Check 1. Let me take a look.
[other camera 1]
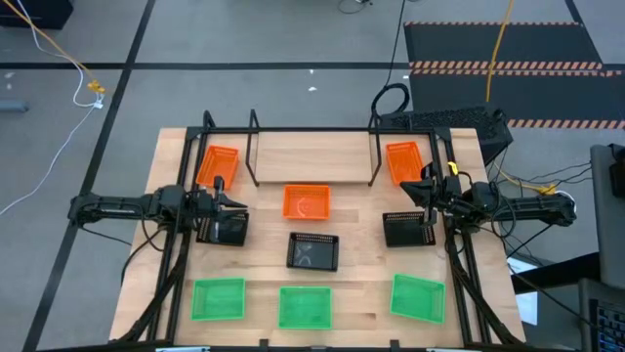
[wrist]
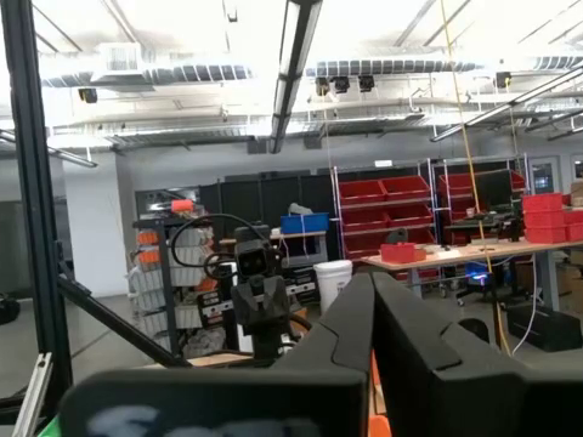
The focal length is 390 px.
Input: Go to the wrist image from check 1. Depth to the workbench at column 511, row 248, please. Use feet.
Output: 8.3 ft
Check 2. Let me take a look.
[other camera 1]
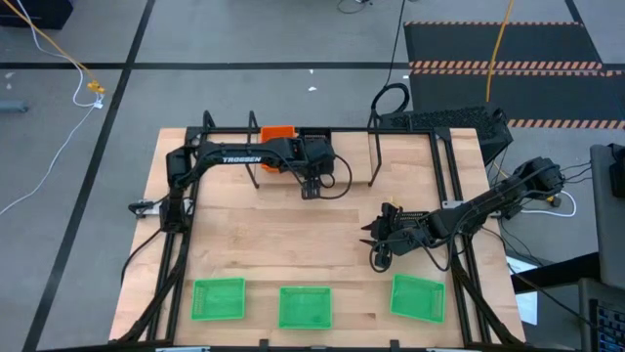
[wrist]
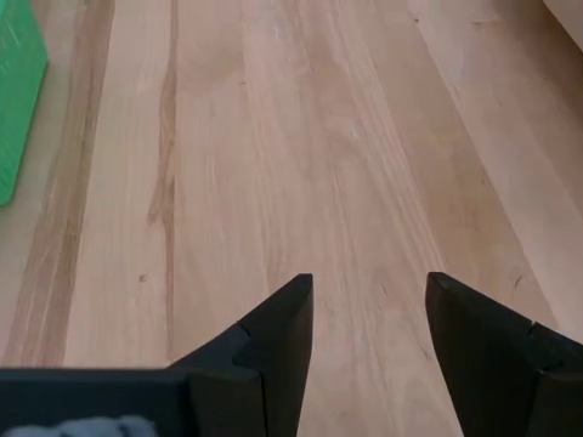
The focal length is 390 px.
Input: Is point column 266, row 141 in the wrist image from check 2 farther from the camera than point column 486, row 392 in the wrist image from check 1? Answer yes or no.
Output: yes
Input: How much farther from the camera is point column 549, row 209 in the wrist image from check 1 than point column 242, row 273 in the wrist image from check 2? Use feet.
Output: 7.7 ft
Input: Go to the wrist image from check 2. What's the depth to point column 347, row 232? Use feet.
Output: 0.7 ft
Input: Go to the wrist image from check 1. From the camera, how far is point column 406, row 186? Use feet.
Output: 14.4 ft
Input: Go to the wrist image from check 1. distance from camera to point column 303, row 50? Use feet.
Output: 8.9 ft
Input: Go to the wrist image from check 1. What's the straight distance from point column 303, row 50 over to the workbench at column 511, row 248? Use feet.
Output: 6.4 ft
